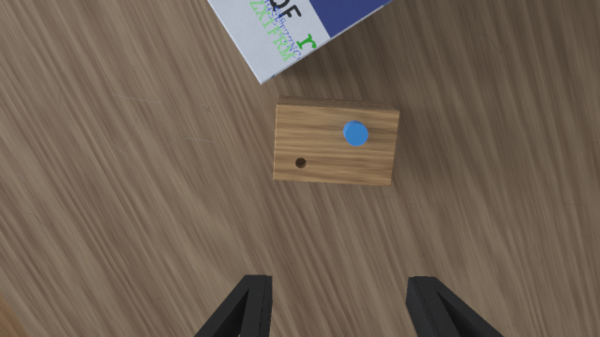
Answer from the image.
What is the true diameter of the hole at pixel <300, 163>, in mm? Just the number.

6

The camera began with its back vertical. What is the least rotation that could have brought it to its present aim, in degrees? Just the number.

74

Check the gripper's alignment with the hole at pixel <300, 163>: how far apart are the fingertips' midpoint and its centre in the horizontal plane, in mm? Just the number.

12

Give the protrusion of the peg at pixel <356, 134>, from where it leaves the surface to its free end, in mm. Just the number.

10

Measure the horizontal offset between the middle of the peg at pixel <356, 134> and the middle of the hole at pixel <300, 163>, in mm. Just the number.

35

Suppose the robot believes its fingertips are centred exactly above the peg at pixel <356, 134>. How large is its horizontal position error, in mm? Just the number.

24

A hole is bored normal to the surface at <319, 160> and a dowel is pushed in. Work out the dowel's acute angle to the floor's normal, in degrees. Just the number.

0

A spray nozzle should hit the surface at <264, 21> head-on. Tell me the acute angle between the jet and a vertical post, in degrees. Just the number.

0

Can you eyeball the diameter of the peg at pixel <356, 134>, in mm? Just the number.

12

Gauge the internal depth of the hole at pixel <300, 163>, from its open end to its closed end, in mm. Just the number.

7

